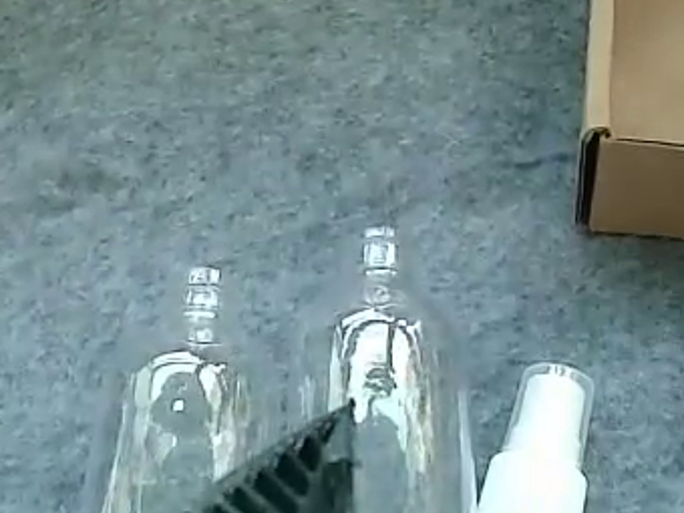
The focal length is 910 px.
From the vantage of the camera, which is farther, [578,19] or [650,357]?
[578,19]

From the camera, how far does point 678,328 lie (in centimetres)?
22.3

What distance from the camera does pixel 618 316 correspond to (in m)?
0.228

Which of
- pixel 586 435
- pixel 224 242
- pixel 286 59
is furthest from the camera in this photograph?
pixel 286 59

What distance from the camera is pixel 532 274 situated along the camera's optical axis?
238 millimetres

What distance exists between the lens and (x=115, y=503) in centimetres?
21.3

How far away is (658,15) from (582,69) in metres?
0.030

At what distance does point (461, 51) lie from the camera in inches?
11.13

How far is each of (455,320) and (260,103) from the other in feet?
0.321

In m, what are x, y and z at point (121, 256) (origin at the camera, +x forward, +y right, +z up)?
(0.263, -0.063, 0.000)

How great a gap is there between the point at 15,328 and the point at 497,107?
151 millimetres

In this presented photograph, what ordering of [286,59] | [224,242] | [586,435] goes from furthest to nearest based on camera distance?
1. [286,59]
2. [224,242]
3. [586,435]

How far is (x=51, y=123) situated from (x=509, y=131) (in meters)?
0.144

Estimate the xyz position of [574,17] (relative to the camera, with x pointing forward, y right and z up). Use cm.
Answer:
(28.3, 7.2, 7.4)

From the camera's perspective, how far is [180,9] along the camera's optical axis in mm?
313

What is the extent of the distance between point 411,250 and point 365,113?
0.051 meters

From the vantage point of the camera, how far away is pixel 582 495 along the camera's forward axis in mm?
194

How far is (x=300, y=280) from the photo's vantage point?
0.249m

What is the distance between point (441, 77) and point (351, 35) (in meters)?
0.035

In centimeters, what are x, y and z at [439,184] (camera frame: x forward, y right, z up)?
(25.8, 2.8, 2.1)

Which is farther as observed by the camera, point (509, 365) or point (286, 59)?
point (286, 59)

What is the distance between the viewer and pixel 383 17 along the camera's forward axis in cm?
29.6

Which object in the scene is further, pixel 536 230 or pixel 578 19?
pixel 578 19
